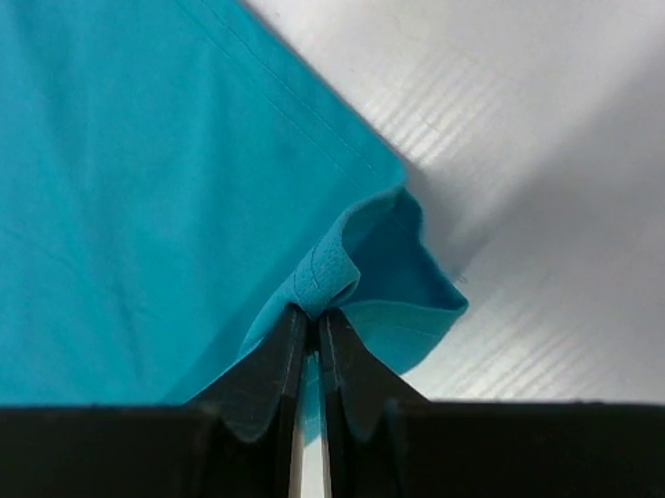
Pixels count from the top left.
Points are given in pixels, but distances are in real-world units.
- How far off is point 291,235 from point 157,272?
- 6.9 cm
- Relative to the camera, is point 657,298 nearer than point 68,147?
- yes
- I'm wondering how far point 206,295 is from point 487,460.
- 21.1 cm
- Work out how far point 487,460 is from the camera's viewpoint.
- 3.1 cm
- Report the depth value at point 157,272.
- 23.9 cm
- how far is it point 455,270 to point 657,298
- 6.3 cm
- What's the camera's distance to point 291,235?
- 21.2 cm
